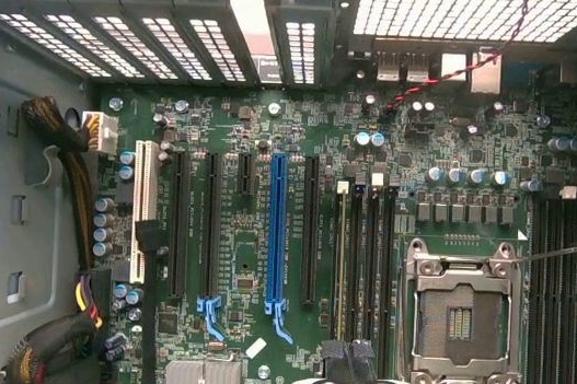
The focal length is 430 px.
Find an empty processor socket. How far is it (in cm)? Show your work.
Pixel: (460, 322)
Endpoints: (415, 317), (519, 320)
Size in the image = √((519 - 415)² + (320 - 317)²) = 104 px
True size ≈ 6.6 cm
Depth = focal length × true size / size in the image = 430 × 6.6 / 104 = 27.3 cm
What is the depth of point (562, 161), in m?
0.274
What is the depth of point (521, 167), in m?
0.273
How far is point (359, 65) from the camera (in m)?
0.264
